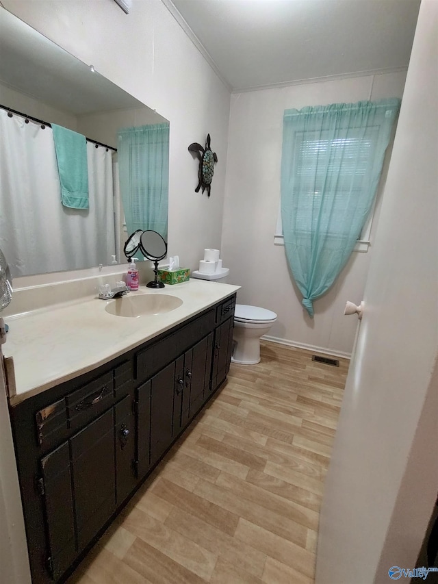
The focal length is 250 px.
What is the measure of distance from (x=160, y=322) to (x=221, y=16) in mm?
2037

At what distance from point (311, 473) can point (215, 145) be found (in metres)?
2.70

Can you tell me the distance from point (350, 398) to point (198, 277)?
1.55 m

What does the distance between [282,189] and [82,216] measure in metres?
1.93

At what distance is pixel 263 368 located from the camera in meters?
2.35

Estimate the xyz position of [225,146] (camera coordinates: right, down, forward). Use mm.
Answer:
(69, -1541, 2656)

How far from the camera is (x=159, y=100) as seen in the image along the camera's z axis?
165 cm

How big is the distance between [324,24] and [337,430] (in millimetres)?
2480

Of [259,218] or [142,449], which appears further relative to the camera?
[259,218]

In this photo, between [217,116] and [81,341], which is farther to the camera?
[217,116]

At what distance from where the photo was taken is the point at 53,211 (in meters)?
1.13

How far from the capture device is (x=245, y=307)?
249 cm

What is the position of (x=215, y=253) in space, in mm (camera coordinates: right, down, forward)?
(-35, -358, 2344)

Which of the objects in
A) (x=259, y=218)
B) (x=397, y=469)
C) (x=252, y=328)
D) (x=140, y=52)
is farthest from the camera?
(x=259, y=218)

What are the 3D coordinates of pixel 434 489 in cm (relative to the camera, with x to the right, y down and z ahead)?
(26, 24, 30)

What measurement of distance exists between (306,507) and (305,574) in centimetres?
25

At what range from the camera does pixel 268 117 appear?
2.49 m

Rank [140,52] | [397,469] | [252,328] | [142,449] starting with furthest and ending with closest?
[252,328] > [140,52] > [142,449] > [397,469]

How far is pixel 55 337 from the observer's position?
89 cm

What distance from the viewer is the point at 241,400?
1896 millimetres

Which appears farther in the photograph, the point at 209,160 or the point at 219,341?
the point at 209,160

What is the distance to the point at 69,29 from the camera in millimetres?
1080

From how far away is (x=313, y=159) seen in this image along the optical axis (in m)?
2.37
